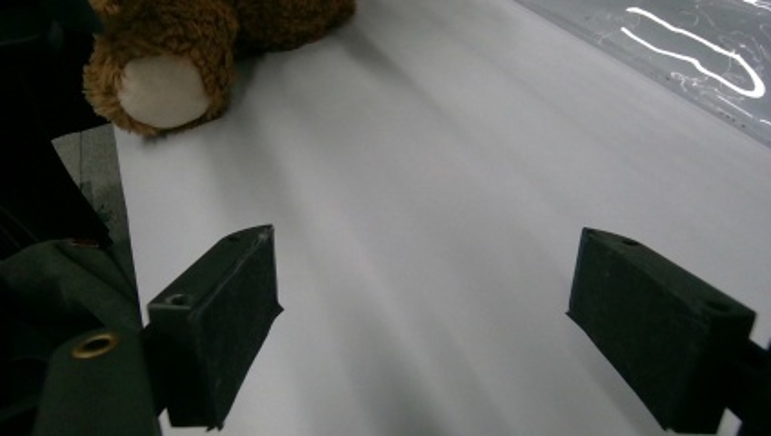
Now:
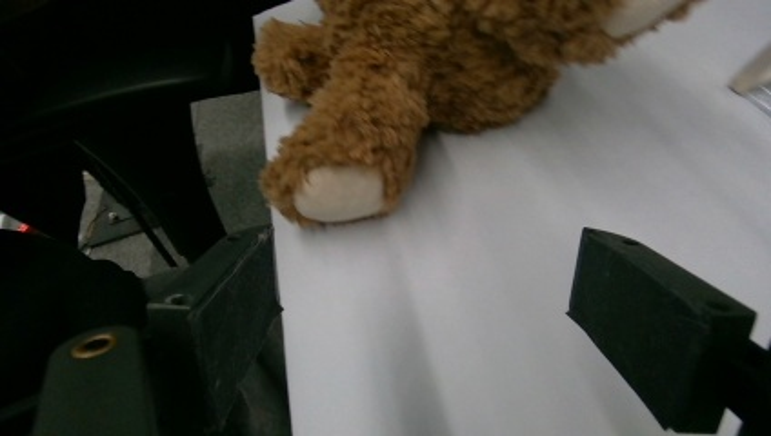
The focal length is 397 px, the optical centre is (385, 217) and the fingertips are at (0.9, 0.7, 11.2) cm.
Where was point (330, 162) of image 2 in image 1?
[138, 50]
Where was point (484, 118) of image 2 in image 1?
[295, 29]
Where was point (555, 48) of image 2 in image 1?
out of view
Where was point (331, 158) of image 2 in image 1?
[138, 46]
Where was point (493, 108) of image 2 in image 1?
[298, 16]
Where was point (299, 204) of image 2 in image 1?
[125, 104]
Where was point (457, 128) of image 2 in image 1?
[277, 42]
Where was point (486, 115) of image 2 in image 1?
[295, 24]
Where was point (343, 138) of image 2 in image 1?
[146, 27]
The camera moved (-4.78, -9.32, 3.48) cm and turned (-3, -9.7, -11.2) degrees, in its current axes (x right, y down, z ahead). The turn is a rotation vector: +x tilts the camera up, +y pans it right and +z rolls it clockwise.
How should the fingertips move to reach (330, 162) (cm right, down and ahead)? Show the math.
Same point in image 1: (138, 50)
Lens distortion: small
Without the rotation = (138, 50) rotated by (3, 9.7, 11.2) degrees = (254, 3)
Disparity in y = 3 - 162 = -159 px
Pixels from centre = 3 - 217 = -214 px
Depth = (focal length * move down - pixels from centre * move ahead) / disparity = (397 * (-9.32) - (-214) * 3.48) / (-159) = (-3700.04 - (-744.72)) / (-159) = -2955.32 / (-159) = 18.6 cm
Right of the camera = (x - centre x) * depth / focal length = (330 - 385) * 18.6 / 397 = -2.6 cm
Down from the camera = (y - centre y) * depth / focal length = (162 - 217) * 18.6 / 397 = -2.6 cm
From the fingertips = (right, down, depth) - fingertips = (-2.6, -2.6, 18.6) - (0.9, 0.7, 11.2) = (-3.5, -3.3, 7.4) cm
Is that point where the fingertips would close? no
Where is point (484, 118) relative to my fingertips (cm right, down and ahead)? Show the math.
Same point in image 1: (295, 29)
Lens distortion: small
Without the rotation = (295, 29) rotated by (3, 9.7, 11.2) degrees = (402, -1)
Disparity in y = -1 - 118 = -119 px
Pixels from centre = -1 - 217 = -218 px
Depth = (focal length * move down - pixels from centre * move ahead) / disparity = (397 * (-9.32) - (-218) * 3.48) / (-119) = (-3700.04 - (-758.64)) / (-119) = -2941.4 / (-119) = 24.7 cm
Right of the camera = (x - centre x) * depth / focal length = (484 - 385) * 24.7 / 397 = 6.2 cm
Down from the camera = (y - centre y) * depth / focal length = (118 - 217) * 24.7 / 397 = -6.2 cm
From the fingertips = (right, down, depth) - fingertips = (6.2, -6.2, 24.7) - (0.9, 0.7, 11.2) = (5.3, -6.9, 13.5) cm
Is that point where the fingertips would close? no
